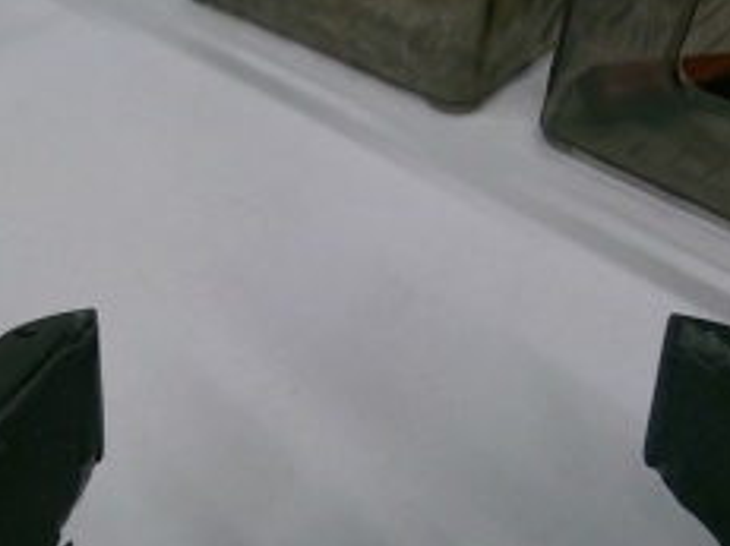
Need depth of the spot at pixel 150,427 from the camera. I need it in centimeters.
15.1 cm

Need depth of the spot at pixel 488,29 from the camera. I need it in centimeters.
21.3 cm

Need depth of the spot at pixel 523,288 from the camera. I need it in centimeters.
17.6 cm

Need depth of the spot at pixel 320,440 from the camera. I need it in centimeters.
14.8 cm

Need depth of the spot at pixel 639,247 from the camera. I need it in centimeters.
18.6 cm

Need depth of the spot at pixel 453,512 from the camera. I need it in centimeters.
13.7 cm

